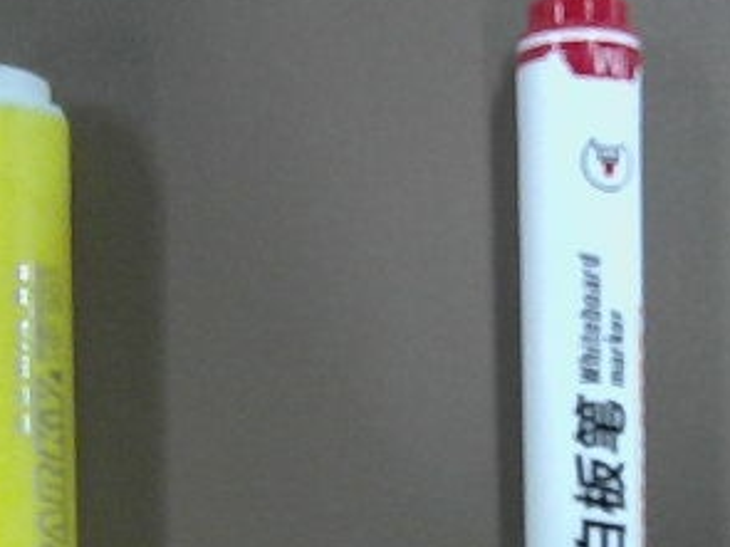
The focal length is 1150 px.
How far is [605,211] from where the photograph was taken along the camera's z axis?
0.448ft

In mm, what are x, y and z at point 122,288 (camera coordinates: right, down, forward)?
(-32, 2, 161)

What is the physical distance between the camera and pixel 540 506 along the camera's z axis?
137mm

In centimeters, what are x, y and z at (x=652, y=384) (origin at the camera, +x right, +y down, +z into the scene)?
(3.9, 1.5, 15.2)

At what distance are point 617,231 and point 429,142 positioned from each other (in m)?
0.032

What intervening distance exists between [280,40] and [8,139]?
3.7cm

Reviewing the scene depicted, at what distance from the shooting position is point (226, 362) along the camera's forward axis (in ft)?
0.521

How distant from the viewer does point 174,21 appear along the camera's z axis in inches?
6.40

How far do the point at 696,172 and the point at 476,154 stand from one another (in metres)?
0.030

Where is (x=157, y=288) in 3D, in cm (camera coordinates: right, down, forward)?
(-2.8, 0.2, 16.0)

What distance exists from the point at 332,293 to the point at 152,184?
0.028 meters

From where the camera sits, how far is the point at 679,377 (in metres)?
0.151

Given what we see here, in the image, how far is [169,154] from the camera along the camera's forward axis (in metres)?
0.161

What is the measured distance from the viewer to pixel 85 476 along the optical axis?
16.0 cm

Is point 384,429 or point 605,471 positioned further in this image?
point 384,429

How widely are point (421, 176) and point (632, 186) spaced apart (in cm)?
3.1

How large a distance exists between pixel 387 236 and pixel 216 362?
0.029 meters

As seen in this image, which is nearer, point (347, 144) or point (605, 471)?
point (605, 471)

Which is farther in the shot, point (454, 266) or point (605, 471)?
point (454, 266)

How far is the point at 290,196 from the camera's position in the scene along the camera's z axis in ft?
0.522

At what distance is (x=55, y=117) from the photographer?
0.155 m
